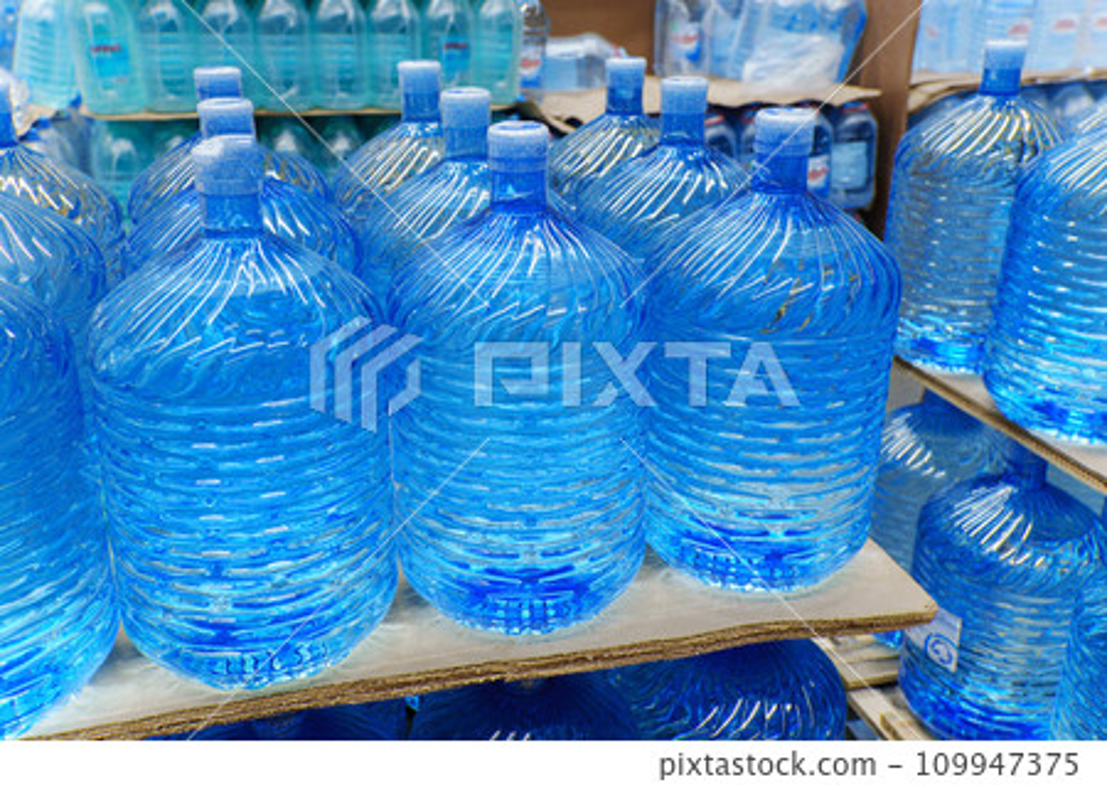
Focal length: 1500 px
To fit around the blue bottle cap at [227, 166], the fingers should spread 0.06 meters.
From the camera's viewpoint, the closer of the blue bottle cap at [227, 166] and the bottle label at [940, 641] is the blue bottle cap.
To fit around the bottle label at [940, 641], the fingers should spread 0.06 meters.
